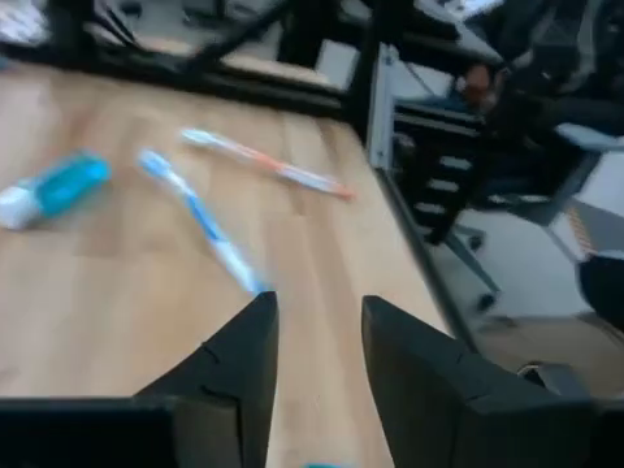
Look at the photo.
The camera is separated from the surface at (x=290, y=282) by 317 millimeters.
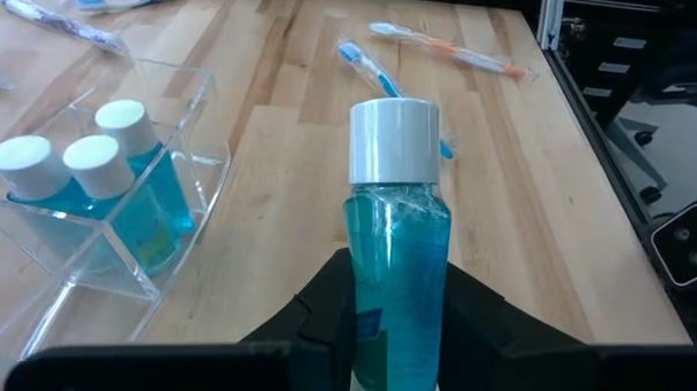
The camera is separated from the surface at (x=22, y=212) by 169 millimeters.
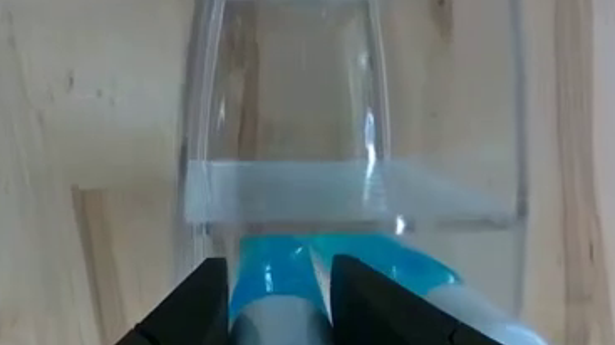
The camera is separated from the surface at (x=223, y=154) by 178 millimeters.
